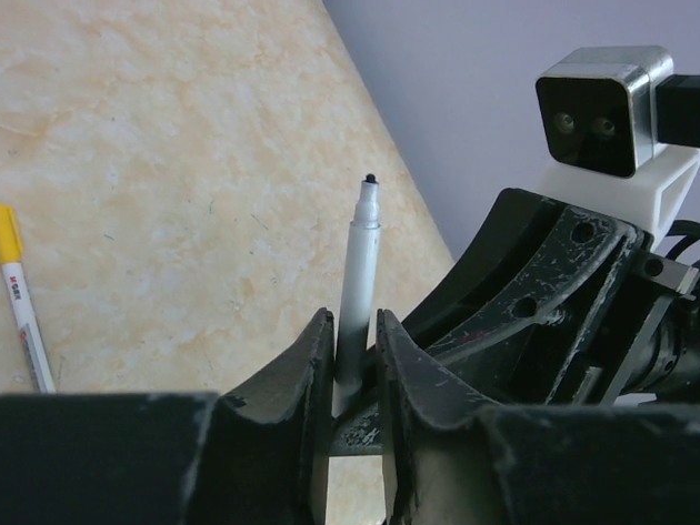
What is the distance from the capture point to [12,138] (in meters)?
0.308

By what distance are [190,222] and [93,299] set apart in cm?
11.0

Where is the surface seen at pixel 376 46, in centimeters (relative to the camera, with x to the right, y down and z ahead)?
(4.6, -38.1, 76.0)

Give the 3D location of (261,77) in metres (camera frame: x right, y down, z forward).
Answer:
(-0.110, -0.231, 0.540)

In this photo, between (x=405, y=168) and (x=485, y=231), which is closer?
(x=485, y=231)

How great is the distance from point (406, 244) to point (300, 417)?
60.3 cm

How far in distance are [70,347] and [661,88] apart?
0.347 meters

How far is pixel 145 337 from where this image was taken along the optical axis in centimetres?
32.8

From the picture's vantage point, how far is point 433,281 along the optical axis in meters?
0.683

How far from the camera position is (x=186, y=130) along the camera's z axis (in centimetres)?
42.5

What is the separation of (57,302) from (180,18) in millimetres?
343

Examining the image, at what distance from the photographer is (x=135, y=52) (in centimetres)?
41.0

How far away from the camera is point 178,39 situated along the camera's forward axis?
0.457 meters

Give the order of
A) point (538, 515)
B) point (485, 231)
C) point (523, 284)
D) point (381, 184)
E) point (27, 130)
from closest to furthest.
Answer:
point (538, 515) < point (523, 284) < point (485, 231) < point (27, 130) < point (381, 184)

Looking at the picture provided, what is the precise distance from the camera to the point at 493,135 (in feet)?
2.331

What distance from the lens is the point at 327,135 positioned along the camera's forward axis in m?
0.601

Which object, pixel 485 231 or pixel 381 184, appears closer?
pixel 485 231

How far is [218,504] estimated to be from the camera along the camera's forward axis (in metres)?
0.034

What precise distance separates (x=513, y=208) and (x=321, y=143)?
44.9 cm

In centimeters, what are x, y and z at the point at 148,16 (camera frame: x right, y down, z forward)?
(-20.4, -25.0, 43.8)

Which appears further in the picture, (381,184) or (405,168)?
(405,168)

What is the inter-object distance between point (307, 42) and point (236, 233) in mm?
377

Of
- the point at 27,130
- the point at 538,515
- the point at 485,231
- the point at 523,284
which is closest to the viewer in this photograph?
the point at 538,515
